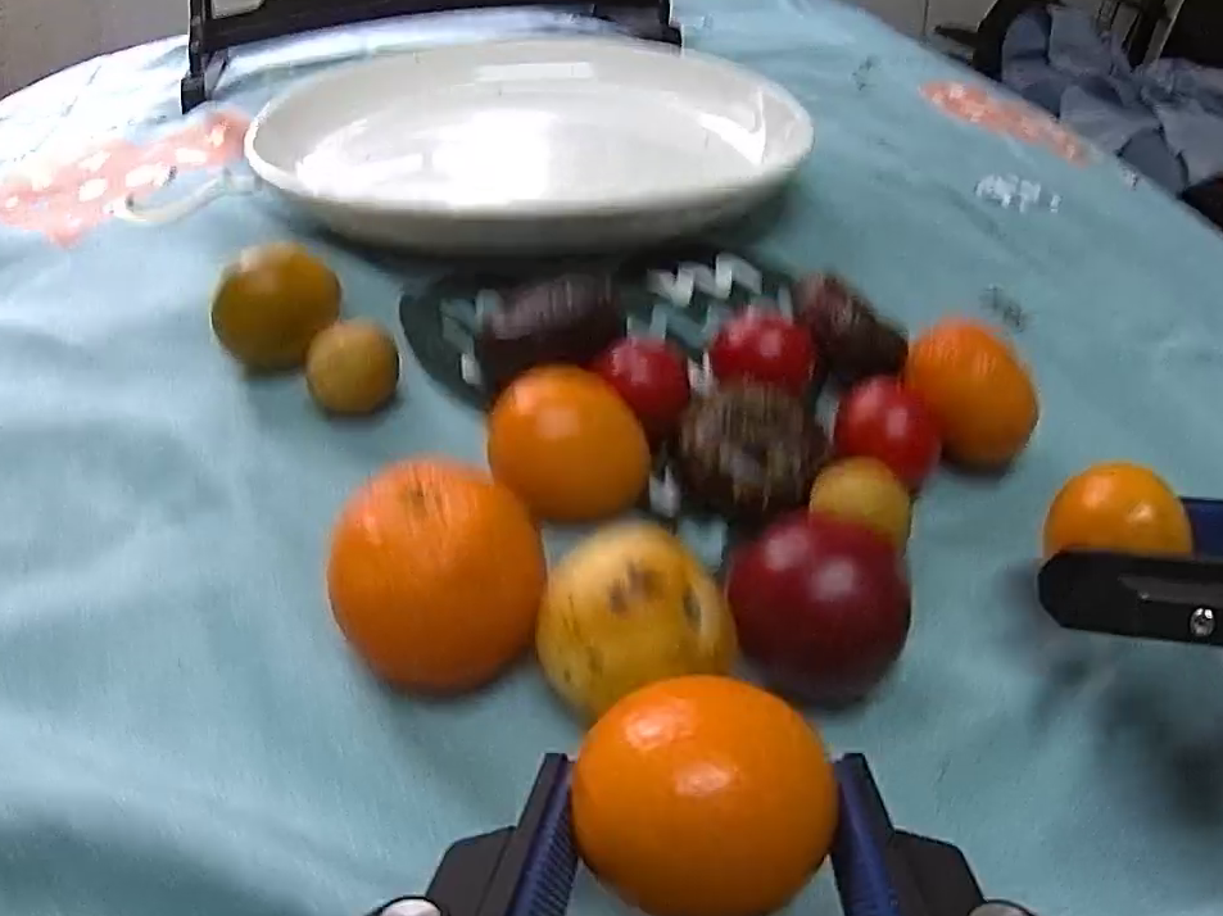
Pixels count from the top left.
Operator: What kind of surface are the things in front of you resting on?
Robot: A table covered with a light blue cloth
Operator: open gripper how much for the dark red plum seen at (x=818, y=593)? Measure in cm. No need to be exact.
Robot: Around 4 centimetres.
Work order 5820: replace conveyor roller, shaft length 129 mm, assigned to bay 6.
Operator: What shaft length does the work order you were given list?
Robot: 129 mm
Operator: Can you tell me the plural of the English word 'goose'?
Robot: Geese
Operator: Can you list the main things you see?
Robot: Assorted fruit, a white dish, gripper jaws, a patterned cloth
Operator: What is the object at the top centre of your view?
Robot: It is a shallow, glossy white oval dish.
